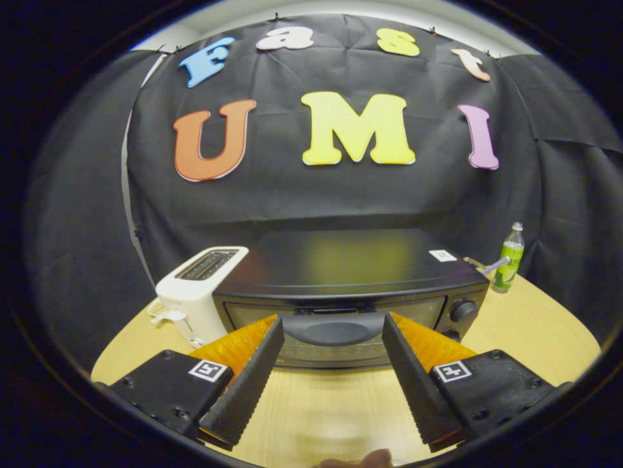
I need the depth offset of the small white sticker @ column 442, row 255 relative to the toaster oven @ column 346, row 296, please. Estimated 5.8 centimeters.
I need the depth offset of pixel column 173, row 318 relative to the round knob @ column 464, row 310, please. Estimated 7.5 centimeters.
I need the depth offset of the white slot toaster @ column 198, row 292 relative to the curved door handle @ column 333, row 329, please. Estimated 8.7 centimeters.
